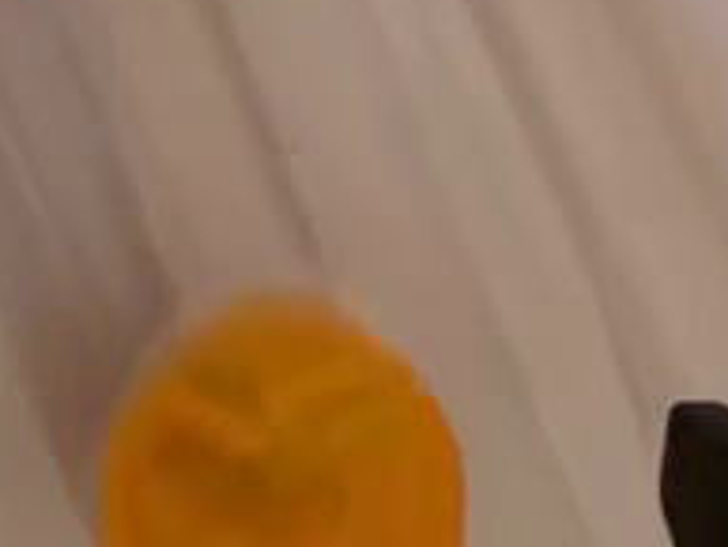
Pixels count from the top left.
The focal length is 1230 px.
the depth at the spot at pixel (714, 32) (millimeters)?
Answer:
202
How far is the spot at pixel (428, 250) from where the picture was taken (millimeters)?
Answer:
198
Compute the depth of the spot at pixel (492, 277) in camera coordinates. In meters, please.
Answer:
0.199
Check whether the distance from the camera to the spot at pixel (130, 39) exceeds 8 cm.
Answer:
yes
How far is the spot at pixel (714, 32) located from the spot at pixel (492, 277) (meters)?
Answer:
0.053
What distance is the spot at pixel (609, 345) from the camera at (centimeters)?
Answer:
20.2
